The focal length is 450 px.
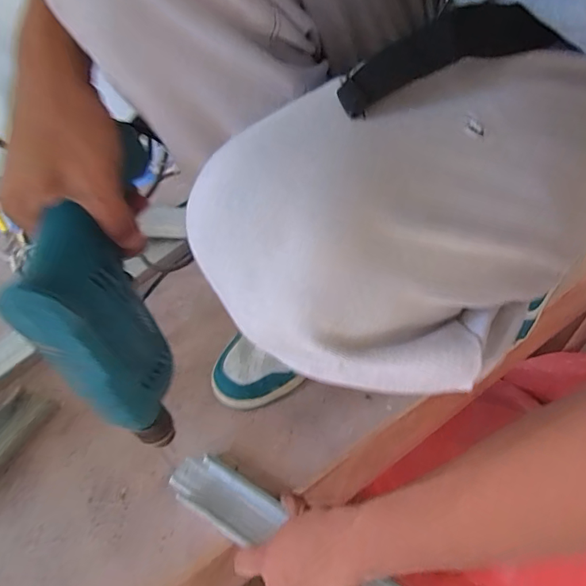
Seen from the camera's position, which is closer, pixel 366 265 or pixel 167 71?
pixel 366 265

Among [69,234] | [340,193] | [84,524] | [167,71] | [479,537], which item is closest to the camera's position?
[340,193]

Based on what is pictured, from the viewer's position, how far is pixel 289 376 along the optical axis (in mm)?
531

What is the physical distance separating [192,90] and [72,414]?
43.3 centimetres

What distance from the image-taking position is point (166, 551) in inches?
17.51

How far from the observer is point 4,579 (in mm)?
433

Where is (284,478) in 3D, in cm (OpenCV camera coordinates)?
(-0.6, 19.8, 48.3)

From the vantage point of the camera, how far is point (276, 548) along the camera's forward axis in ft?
1.283

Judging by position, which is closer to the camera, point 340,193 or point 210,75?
point 340,193

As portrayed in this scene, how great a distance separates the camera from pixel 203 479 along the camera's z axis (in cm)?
48.5

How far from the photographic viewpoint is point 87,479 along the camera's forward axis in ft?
1.617

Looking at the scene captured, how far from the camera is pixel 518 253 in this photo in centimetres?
20.1

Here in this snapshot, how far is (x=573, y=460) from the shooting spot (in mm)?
187

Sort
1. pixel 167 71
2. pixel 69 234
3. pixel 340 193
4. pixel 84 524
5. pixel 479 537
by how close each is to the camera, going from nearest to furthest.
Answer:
pixel 340 193, pixel 479 537, pixel 167 71, pixel 69 234, pixel 84 524

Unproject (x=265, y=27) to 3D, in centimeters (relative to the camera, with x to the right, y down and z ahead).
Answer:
(-1.3, -13.8, 23.8)

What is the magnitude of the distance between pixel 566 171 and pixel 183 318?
1.716 ft

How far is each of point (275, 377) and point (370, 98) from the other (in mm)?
386

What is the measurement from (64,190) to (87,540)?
349mm

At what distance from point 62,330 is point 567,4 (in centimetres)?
30.0

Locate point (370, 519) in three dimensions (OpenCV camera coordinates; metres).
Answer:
(0.054, 0.154, 0.304)

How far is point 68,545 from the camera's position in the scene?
1.478 ft

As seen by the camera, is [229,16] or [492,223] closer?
[492,223]

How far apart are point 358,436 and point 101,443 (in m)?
0.289
